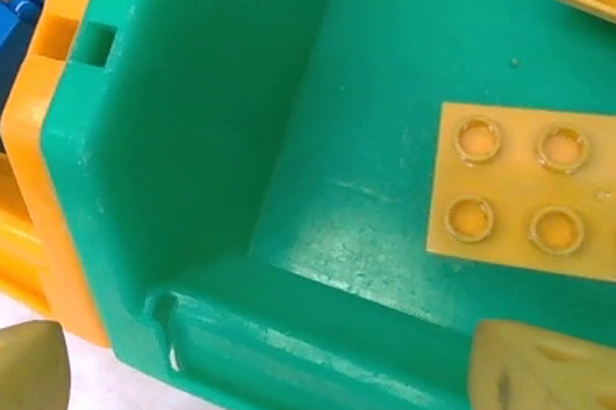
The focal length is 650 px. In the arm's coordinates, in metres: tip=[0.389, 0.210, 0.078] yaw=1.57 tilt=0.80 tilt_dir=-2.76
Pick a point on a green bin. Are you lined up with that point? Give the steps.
Green bin: at (233, 38)
Where the gripper would land if lowered vertically: (313, 343)
Error right in the image ≈ -0.012 m
Error up in the image ≈ 0.056 m
Image right, in the arm's axes = (cos(yaw), sin(yaw)) = (cos(1.57), sin(1.57)) = (0.001, 1.000)
Image up, in the arm's axes = (-sin(yaw), cos(yaw)) = (-1.000, 0.001)
Move = error right × image right + error up × image up = -0.012 × (0.001, 1.000) + 0.056 × (-1.000, 0.001) = (-0.056, -0.012) m
New position = tip + move = (0.389, 0.210) + (-0.056, -0.012) = (0.333, 0.198) m
Distance to move = √((-0.056)² + (-0.012)²) = 0.057 m
Lined up (within 0.02 m)? 0.057 ≥ 0.02, so no
